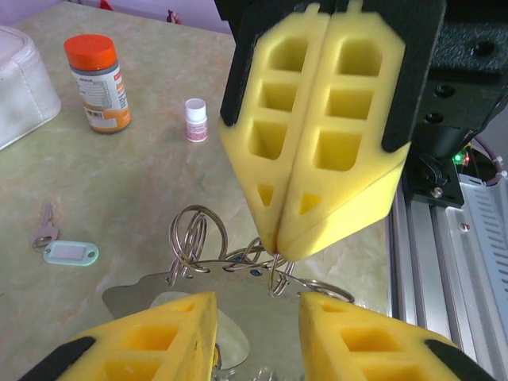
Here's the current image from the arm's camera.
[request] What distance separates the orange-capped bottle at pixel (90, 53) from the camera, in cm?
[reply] It's about 33.5 cm away.
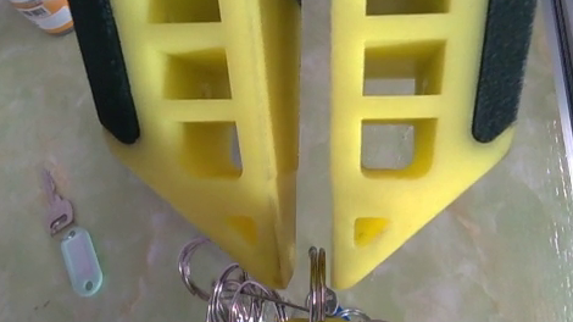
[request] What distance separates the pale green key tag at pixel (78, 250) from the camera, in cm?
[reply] It's about 32.4 cm away.
